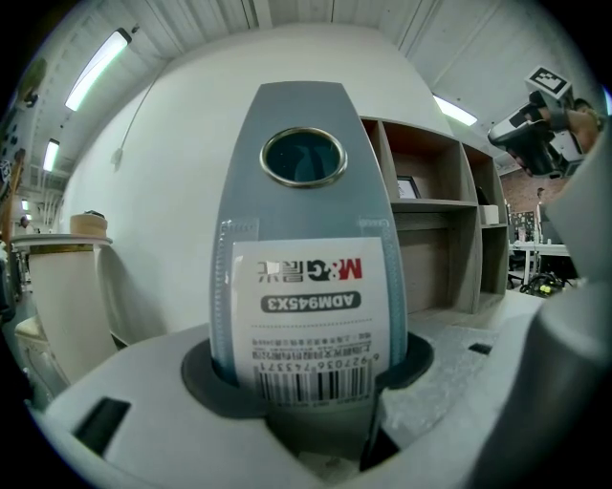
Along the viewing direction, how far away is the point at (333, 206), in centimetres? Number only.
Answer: 7.5
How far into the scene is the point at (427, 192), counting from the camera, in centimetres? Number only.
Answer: 39.1
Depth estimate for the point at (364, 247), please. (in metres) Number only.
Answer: 0.068
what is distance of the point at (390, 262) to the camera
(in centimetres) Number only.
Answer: 6.7
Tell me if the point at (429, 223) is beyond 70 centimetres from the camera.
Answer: no
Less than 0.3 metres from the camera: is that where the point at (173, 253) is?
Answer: no
